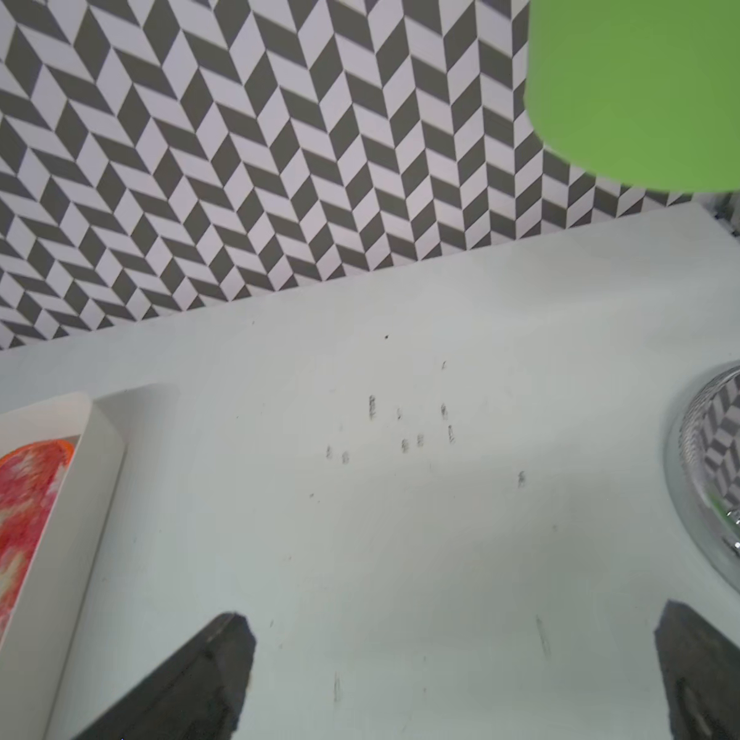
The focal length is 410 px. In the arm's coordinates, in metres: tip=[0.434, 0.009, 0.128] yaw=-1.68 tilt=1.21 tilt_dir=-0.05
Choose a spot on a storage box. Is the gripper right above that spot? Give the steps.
Storage box: at (13, 713)
Spot straight below the gripper: (465, 702)
Gap right in the image ≈ -0.204 m
Gap up in the image ≈ -0.004 m
Image right, in the arm's axes = (cos(yaw), sin(yaw)) = (cos(-1.68), sin(-1.68)) = (-0.109, -0.994)
Image up, in the arm's axes = (-sin(yaw), cos(yaw)) = (0.994, -0.109)
Move = gap right · image right + gap up · image up = -0.204 · (-0.109, -0.994) + (-0.004) · (0.994, -0.109) = (0.018, 0.203) m
Goal = tip + move = (0.434, 0.009) + (0.018, 0.203) = (0.452, 0.212) m
Length of the move = √(0.018² + 0.203²) = 0.204 m
Lined up (within 0.02 m)? 0.204 ≥ 0.02, so no
